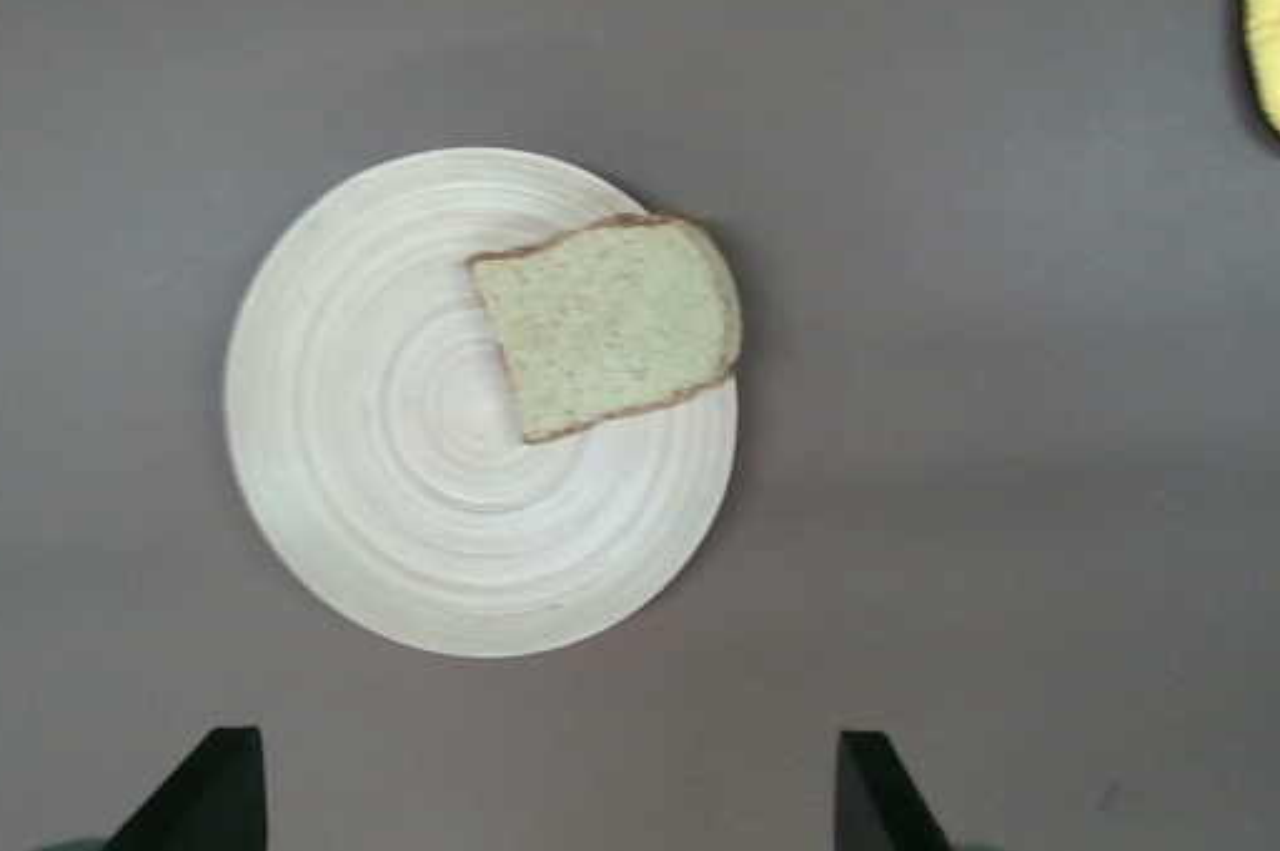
Operator: With an aperture of 220 millimeters, is the gripper too narrow for the toast near (x=609, y=329)?
A: Yes
B: No
Robot: B
Operator: Horizontally in the image, is the plate near (x=407, y=461) on the left or the right of the toast near (x=609, y=329)?
A: right
B: left
Robot: B
Operator: If you start at the toast near (x=609, y=329) and move toward the plate near (x=407, y=461) in the picture, do you go down or up?
A: down
B: up
Robot: A
